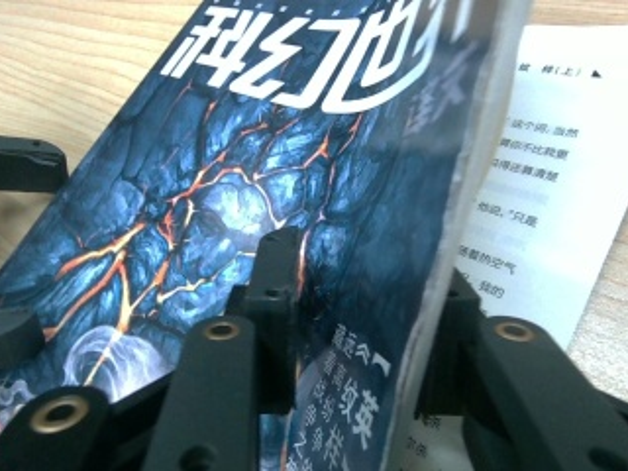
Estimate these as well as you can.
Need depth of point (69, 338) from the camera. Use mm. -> 139 millimetres
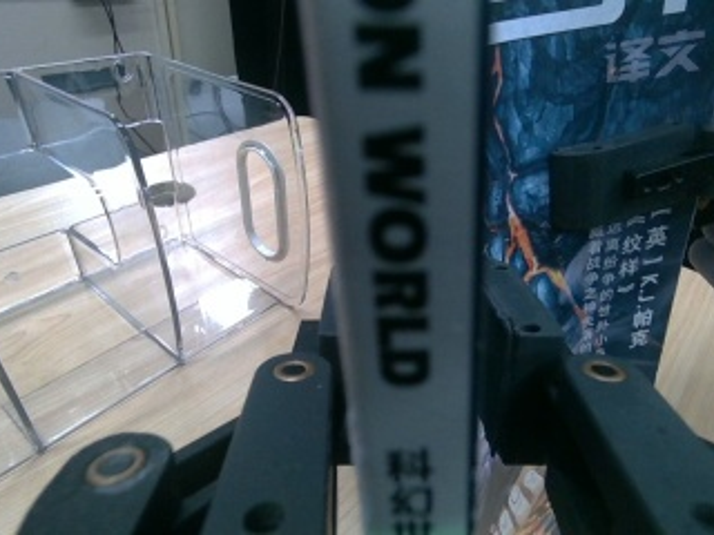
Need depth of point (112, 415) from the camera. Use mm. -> 259 millimetres
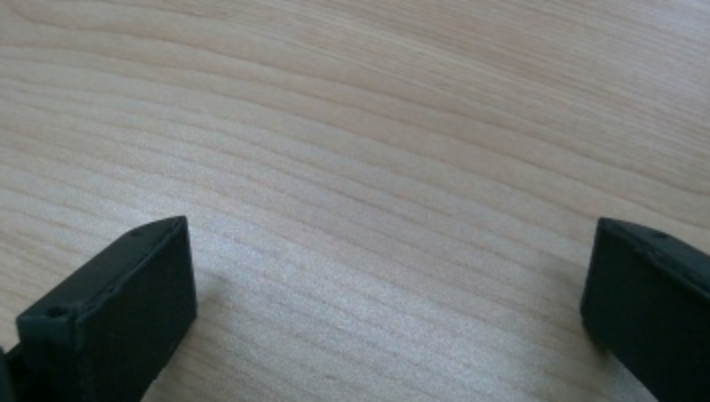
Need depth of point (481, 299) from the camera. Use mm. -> 100 millimetres
